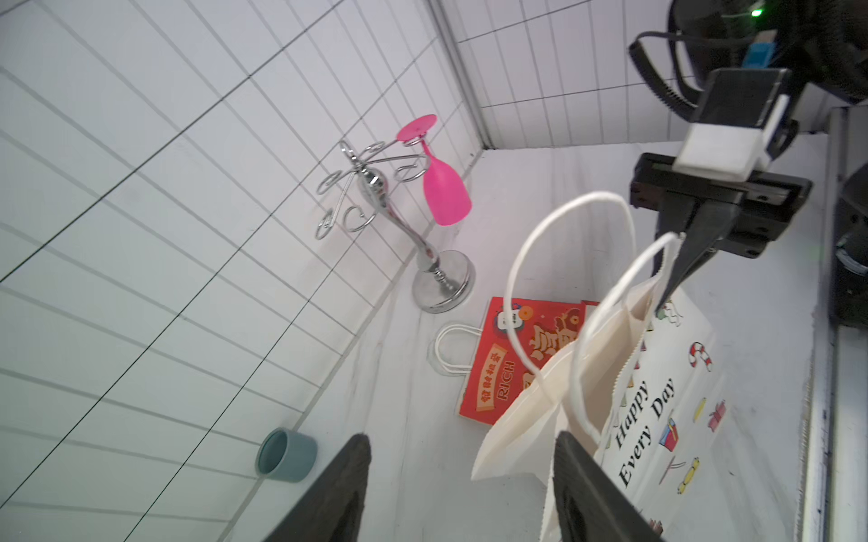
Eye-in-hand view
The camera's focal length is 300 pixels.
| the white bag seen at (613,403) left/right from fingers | 10 cm to the right |
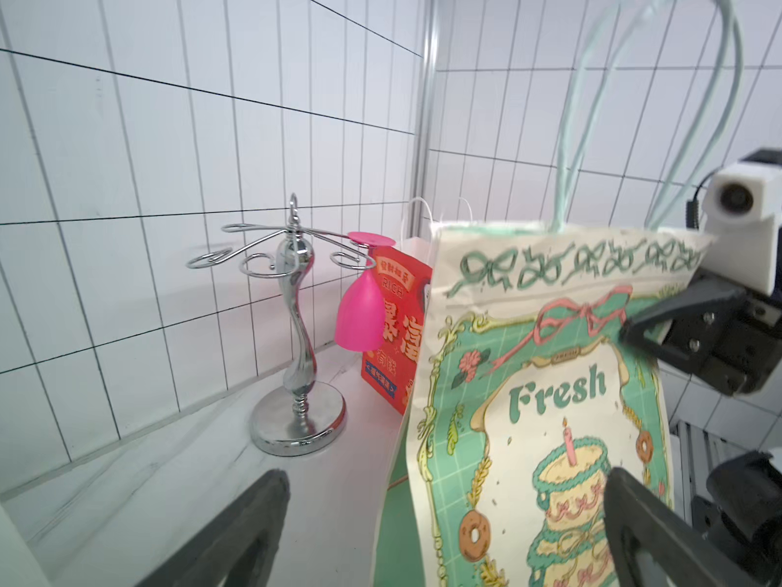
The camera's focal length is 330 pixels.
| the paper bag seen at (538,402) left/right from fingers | 6 cm to the right |
